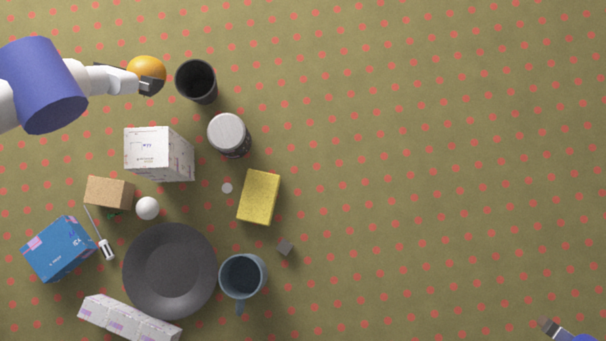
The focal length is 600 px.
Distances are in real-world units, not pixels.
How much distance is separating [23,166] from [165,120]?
0.31 metres

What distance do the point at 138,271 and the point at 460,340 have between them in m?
0.66

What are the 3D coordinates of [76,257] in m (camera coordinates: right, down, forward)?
(-0.442, 0.170, 1.176)

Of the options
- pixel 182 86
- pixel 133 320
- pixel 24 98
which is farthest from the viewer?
pixel 182 86

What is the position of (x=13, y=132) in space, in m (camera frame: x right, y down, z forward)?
(-0.613, -0.080, 1.275)

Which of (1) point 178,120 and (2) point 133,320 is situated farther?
(1) point 178,120

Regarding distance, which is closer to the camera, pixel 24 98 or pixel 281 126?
pixel 24 98

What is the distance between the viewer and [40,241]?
1182 mm

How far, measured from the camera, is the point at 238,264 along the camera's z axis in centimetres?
121.9

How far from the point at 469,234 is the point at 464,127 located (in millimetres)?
220

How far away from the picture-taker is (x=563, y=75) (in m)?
1.25

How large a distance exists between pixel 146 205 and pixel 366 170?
45.0 centimetres

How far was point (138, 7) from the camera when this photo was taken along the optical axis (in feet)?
4.27

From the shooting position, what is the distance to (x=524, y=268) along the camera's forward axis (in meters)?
1.20

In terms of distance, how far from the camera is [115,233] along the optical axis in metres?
1.24

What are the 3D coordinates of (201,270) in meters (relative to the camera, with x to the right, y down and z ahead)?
(-0.205, 0.202, 1.218)

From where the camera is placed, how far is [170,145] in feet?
3.48

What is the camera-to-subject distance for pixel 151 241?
122.4 cm

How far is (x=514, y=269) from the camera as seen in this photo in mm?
1203

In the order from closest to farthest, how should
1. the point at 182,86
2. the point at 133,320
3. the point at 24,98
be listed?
1. the point at 24,98
2. the point at 133,320
3. the point at 182,86

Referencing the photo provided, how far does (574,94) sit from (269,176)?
65.3cm

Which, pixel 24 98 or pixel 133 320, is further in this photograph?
pixel 133 320

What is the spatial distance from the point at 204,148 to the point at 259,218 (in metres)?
0.19
